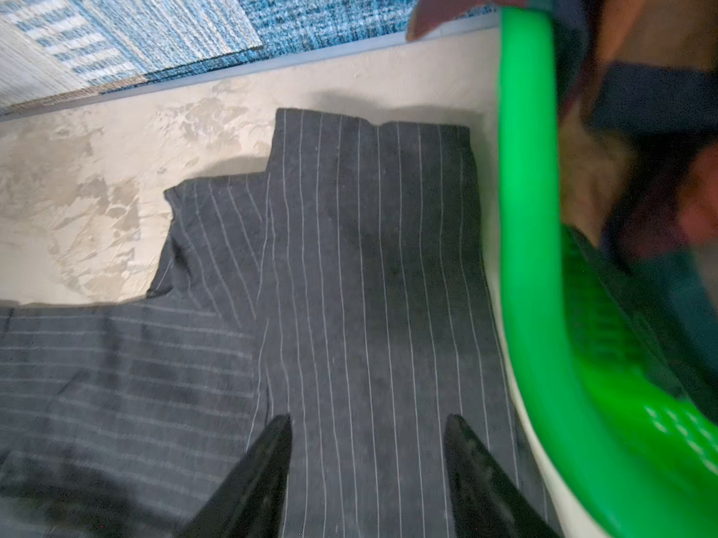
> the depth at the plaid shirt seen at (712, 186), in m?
0.082 m
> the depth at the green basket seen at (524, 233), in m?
0.081 m
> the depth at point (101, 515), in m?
0.203 m
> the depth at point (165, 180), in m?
0.257 m
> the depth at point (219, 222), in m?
0.206 m
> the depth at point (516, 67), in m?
0.090 m
